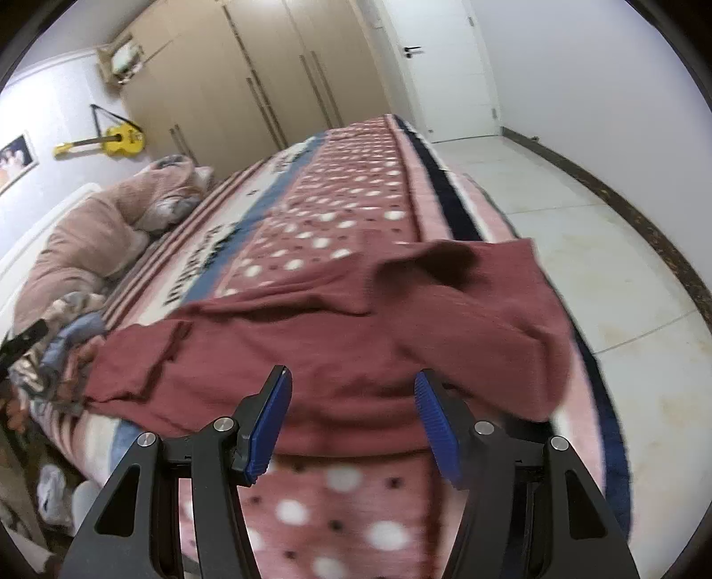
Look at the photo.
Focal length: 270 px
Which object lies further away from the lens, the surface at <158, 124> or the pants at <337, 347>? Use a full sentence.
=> In terms of distance to the camera, between the surface at <158, 124> and the pants at <337, 347> the larger belongs to the surface at <158, 124>.
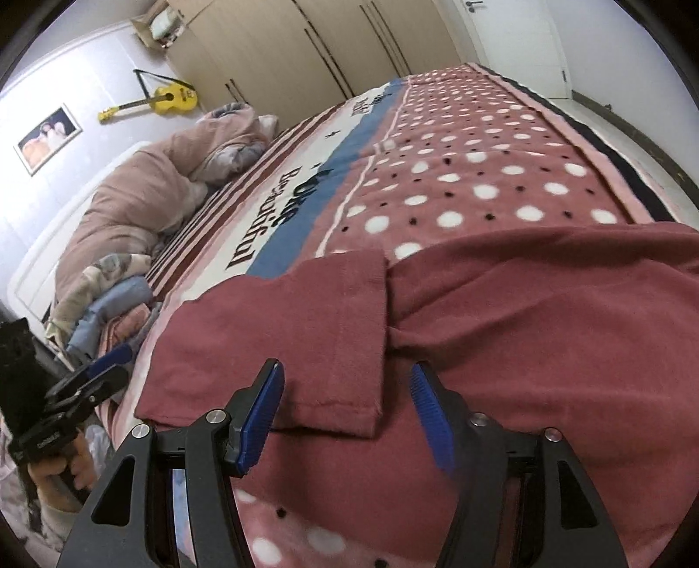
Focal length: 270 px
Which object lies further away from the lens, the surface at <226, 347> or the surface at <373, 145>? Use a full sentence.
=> In terms of distance to the camera, between the surface at <226, 347> and the surface at <373, 145> the larger belongs to the surface at <373, 145>.
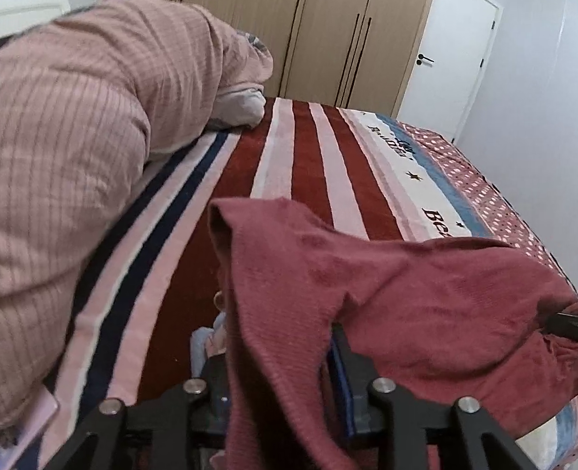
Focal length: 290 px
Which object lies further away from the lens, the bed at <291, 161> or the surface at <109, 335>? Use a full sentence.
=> In terms of distance to the camera, between the bed at <291, 161> and the surface at <109, 335> the larger belongs to the bed at <291, 161>.
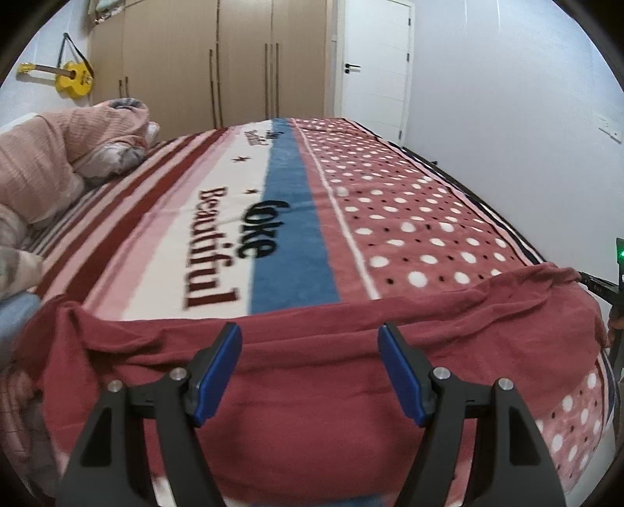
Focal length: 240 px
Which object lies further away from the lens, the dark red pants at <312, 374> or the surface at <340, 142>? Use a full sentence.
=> In terms of distance to the camera, between the dark red pants at <312, 374> and the surface at <340, 142> the larger belongs to the surface at <340, 142>.
